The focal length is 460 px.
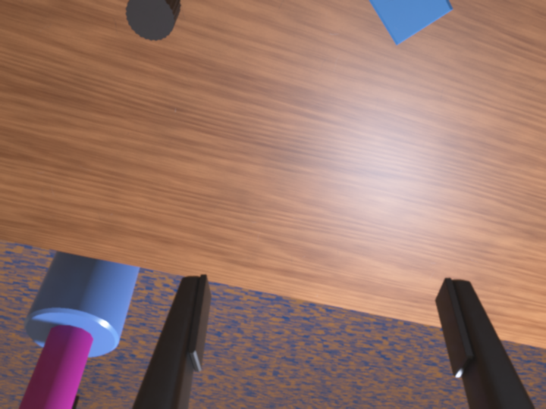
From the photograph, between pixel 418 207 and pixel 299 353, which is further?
pixel 299 353

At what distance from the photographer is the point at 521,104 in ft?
0.940

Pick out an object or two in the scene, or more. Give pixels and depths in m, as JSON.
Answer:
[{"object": "cap", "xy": [152, 17], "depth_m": 0.232}]

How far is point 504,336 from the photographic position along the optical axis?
18.79 inches

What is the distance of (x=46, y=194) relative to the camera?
34.6cm

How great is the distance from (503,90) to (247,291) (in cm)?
153.8

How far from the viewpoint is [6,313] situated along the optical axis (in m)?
1.883

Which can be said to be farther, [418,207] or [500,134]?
[418,207]

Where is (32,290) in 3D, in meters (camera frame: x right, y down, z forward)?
(-0.921, 0.329, 1.765)

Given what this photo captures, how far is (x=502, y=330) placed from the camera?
18.48 inches

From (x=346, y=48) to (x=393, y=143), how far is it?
7.7 cm

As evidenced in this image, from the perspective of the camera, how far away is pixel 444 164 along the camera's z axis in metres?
0.321

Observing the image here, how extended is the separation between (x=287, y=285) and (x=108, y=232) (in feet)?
0.535

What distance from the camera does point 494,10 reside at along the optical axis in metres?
0.247

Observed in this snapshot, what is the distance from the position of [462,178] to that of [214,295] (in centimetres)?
153.1

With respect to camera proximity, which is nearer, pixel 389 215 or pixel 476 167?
pixel 476 167

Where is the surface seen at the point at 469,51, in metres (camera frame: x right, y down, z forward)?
(0.112, -0.087, 0.263)

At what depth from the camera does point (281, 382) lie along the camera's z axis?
7.457 ft
